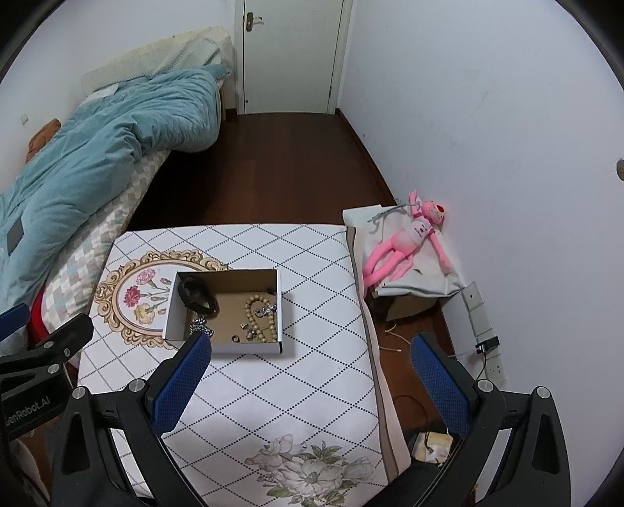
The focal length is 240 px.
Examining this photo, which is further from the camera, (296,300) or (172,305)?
(296,300)

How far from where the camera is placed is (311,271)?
18.22 inches

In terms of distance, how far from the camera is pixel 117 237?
1.676ft

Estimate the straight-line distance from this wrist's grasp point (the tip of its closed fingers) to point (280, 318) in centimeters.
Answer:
21.0

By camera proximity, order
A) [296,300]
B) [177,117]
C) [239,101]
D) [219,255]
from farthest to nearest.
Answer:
1. [239,101]
2. [177,117]
3. [219,255]
4. [296,300]

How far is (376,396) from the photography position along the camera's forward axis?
1.148 feet

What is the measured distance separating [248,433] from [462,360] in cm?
76.5

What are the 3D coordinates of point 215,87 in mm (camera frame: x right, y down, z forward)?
(-610, -1137, 1144)

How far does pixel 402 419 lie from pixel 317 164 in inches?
56.80

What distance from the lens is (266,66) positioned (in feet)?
4.94

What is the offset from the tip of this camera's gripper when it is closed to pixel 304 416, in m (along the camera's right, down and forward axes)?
(-0.010, 0.194, 0.186)

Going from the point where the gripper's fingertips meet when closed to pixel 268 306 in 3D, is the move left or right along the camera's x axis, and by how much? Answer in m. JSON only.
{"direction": "left", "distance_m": 0.072}

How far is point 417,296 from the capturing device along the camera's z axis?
0.75 meters

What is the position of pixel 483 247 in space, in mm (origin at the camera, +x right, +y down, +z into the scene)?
(536, -54, 601)

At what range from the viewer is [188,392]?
0.08m

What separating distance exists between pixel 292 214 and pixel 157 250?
0.79 meters

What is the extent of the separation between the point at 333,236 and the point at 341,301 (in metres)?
0.15

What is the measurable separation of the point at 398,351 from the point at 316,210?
0.78 m

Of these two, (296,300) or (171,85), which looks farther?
(171,85)

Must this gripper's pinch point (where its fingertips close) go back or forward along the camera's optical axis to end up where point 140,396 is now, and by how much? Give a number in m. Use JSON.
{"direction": "back", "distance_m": 0.072}

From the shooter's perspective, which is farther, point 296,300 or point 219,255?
point 219,255

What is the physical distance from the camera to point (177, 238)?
478 mm

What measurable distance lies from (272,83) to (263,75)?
0.12 metres

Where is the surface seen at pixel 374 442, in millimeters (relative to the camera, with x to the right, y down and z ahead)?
(103, 284, 297)

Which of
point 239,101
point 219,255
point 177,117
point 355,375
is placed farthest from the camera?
point 239,101

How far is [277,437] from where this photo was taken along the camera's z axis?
0.958 ft

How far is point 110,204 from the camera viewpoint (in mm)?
506
